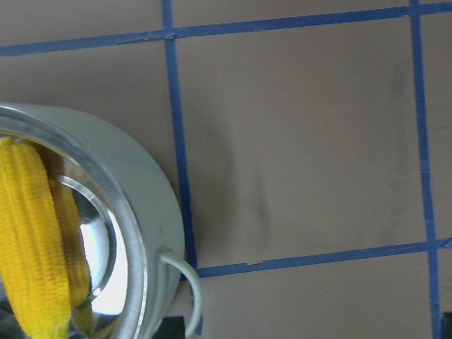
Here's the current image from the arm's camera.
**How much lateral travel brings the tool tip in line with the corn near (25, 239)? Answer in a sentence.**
The lateral offset of the corn near (25, 239) from the gripper fingertips is 20.8 cm to the left.

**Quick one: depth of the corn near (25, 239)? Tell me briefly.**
The depth at the corn near (25, 239) is 32.1 cm.

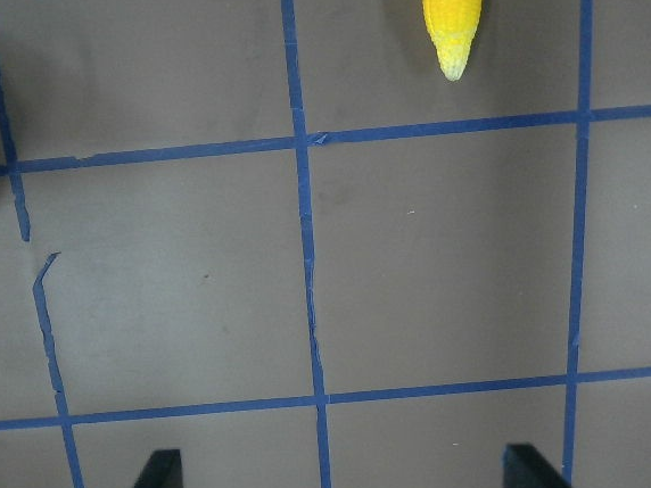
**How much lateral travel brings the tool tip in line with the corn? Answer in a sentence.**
The lateral offset of the corn from the gripper fingertips is 9.5 cm to the right.

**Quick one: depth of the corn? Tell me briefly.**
The depth at the corn is 38.0 cm.

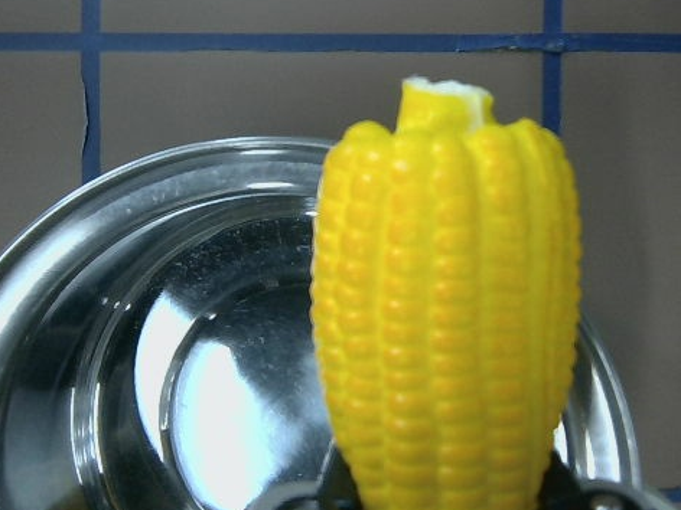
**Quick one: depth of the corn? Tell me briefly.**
The depth at the corn is 11.5 cm.

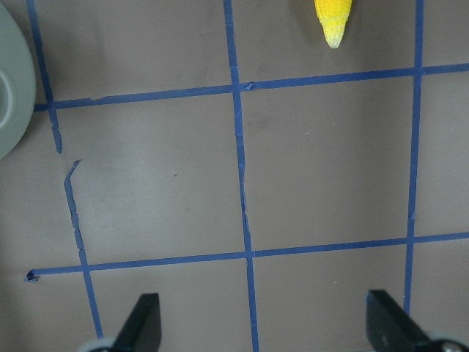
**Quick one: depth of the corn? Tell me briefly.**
The depth at the corn is 38.3 cm.

